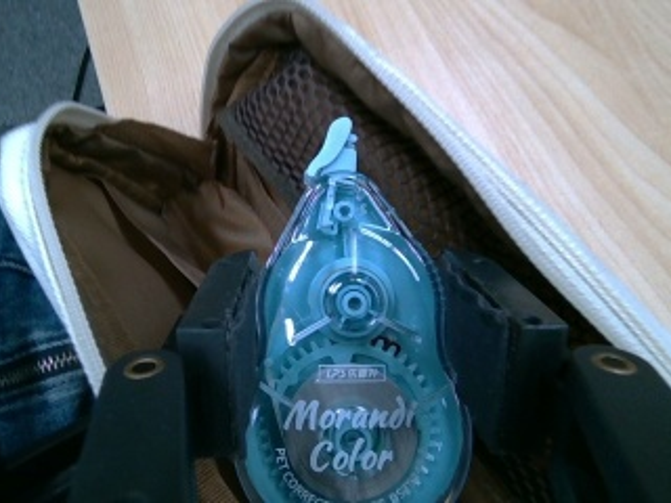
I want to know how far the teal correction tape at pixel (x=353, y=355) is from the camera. 8.1 centimetres from the camera.
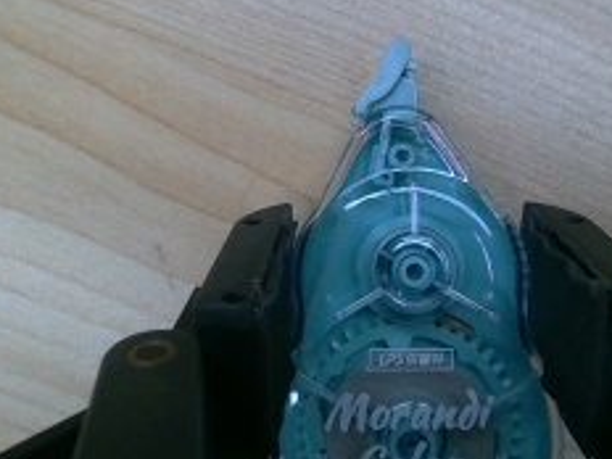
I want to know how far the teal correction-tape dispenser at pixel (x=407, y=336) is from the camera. 7.9 centimetres from the camera.
